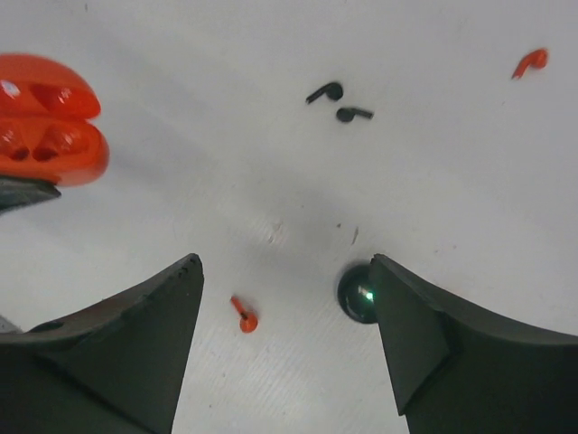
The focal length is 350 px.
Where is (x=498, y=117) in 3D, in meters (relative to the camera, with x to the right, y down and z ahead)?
(0.182, -0.089, 0.305)

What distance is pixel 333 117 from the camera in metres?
0.308

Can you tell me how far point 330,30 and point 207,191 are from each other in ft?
0.593

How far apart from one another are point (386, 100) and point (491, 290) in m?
0.188

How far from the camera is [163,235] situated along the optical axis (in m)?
0.308

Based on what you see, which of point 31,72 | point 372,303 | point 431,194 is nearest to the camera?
point 31,72

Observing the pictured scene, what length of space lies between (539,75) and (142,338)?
1.215ft

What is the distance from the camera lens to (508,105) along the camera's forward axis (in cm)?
30.5

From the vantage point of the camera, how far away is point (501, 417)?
6.3cm

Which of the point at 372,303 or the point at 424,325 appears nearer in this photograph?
the point at 424,325

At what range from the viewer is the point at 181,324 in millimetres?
119

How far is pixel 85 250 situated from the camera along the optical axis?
12.18 inches

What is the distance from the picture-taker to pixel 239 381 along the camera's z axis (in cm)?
30.1

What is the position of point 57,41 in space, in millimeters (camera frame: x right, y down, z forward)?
(-213, -163, 318)

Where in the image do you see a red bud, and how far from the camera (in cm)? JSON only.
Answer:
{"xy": [242, 315], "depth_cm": 29.9}

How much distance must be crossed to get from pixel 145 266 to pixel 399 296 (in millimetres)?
255

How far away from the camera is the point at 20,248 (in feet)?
1.021

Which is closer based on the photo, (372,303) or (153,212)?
(372,303)
